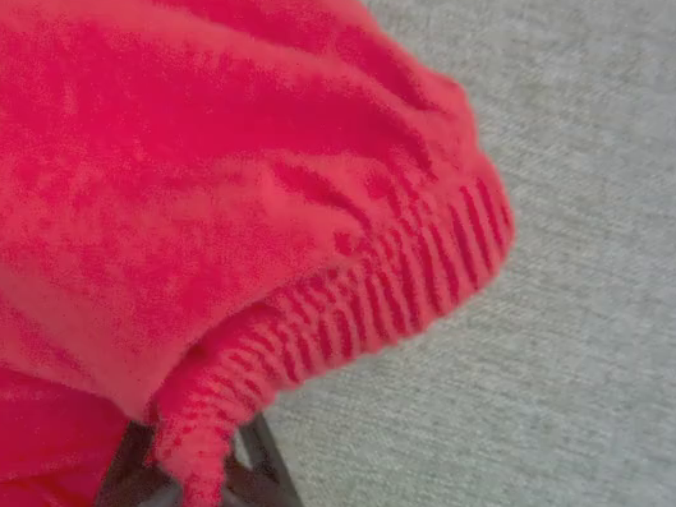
Depth to the point at 539,170, please. Give it in centimetres. Answer: 13.2 cm
Straight-line distance, the point at 539,170 to the point at 479,84? Give it in centimetres. Answer: 1.9 cm
Let me know the depth of the point at 380,427. Give it in centimetres. Answer: 12.3 cm
How far off is the point at 583,291 from whoever took this picture? Give it in centimetres. Answer: 13.1 cm
How far away from the viewer does the point at 479,462 sit? Give it in centimetres. Answer: 12.5 cm
Is the point at 479,84 nearer than 6 cm to the camera or not? Reply YES or NO. Answer: NO
